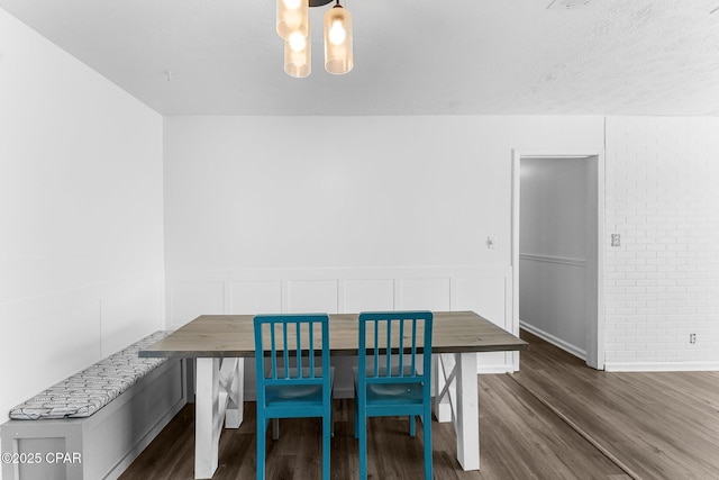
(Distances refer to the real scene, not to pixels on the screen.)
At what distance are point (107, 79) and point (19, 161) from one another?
1075mm

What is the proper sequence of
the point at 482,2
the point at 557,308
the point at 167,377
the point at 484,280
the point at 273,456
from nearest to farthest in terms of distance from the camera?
1. the point at 482,2
2. the point at 273,456
3. the point at 167,377
4. the point at 484,280
5. the point at 557,308

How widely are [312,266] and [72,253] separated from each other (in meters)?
1.92

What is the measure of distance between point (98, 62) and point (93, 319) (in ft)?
5.50

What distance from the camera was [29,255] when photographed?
2.16 m

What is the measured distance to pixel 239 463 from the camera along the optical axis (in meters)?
2.40

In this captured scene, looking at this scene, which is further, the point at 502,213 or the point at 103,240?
the point at 502,213

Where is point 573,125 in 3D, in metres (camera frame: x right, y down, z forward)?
(2.07, -1.11, 3.92)

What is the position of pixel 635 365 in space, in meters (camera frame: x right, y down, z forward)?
(2.69, 1.23, 3.96)

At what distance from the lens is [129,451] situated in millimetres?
2383

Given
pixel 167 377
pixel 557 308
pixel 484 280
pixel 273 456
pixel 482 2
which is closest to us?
pixel 482 2

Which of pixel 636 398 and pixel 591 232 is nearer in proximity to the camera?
pixel 636 398

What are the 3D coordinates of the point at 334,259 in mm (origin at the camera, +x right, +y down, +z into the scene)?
(-243, 184, 3900)

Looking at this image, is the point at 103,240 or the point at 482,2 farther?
the point at 103,240

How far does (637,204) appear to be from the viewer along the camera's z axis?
156 inches

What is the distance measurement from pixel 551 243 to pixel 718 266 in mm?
1525

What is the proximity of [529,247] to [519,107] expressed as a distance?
2293 mm

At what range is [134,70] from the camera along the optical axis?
9.03 feet

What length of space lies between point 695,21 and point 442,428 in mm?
2811

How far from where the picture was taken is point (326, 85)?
10.1 ft

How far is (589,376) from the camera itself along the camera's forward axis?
3826mm

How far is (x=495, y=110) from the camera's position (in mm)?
3740

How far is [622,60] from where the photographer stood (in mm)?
2600
